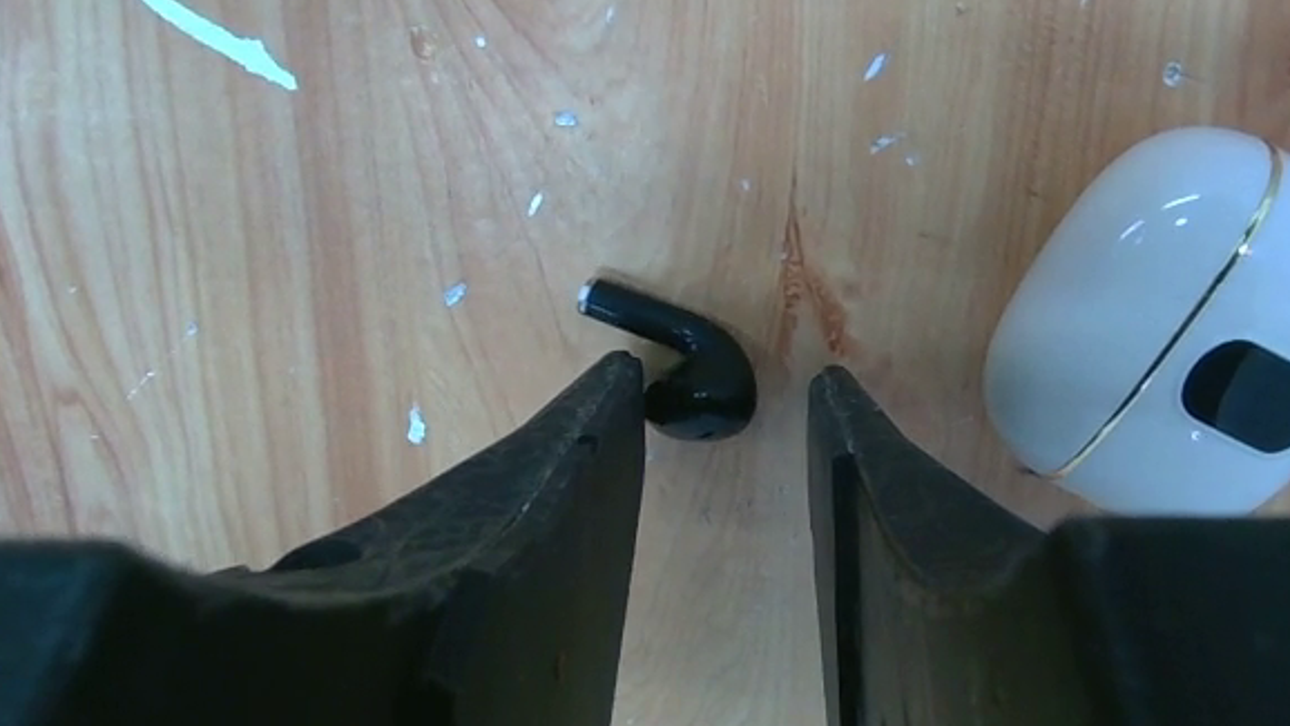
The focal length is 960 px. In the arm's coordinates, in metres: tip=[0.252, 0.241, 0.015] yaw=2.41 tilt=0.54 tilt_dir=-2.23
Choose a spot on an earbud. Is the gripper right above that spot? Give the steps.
Earbud: at (701, 400)
Going straight down, the gripper lands at: (722, 378)
Offset right in the image ≈ -0.003 m
Offset up in the image ≈ -0.003 m
Image right, in the arm's axes = (cos(yaw), sin(yaw)) = (cos(2.41), sin(2.41)) = (-0.744, 0.668)
Image up, in the arm's axes = (-sin(yaw), cos(yaw)) = (-0.668, -0.744)
Move = offset right × image right + offset up × image up = -0.003 × (-0.744, 0.668) + (-0.003) × (-0.668, -0.744) = (0.004, 0.000) m
Goal = tip + move = (0.252, 0.241) + (0.004, 0.000) = (0.256, 0.241) m
Distance to move = √(0.004² + 0.000²) = 0.004 m
Lined up (within 0.02 m)? 0.004 < 0.02, so yes
